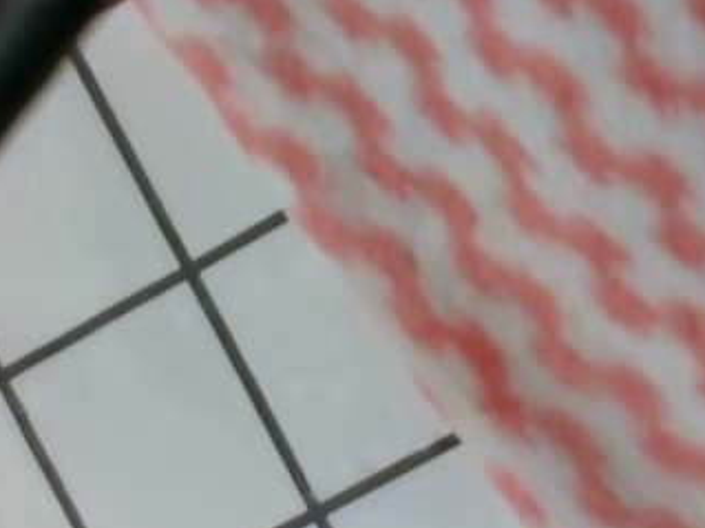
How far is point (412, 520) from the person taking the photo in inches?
9.16

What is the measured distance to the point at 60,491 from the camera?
9.67 inches

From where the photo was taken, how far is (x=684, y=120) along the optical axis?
0.220 meters

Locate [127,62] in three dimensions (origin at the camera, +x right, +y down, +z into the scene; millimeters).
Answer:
(-40, -35, 244)

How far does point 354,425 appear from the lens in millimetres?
235

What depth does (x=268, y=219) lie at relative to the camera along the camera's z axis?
0.783 ft

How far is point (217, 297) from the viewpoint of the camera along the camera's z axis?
240mm

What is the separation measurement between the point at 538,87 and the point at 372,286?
4.4 cm

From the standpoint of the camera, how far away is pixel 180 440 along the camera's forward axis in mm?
241

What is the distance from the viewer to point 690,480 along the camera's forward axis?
0.722ft

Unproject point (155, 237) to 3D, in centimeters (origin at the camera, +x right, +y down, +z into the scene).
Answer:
(-3.5, -0.5, 24.3)

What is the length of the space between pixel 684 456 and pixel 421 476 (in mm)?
45

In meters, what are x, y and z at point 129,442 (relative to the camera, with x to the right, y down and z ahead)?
(-0.040, 0.032, 0.243)

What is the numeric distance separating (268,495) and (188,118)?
68 mm

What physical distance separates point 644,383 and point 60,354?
104 millimetres

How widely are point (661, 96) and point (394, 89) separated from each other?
0.147 feet

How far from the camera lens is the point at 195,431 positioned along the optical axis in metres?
0.241
